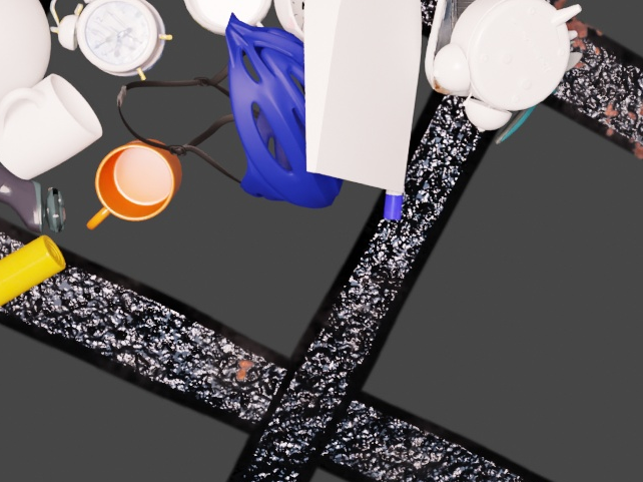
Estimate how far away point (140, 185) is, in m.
0.929
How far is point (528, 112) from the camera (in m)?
1.055
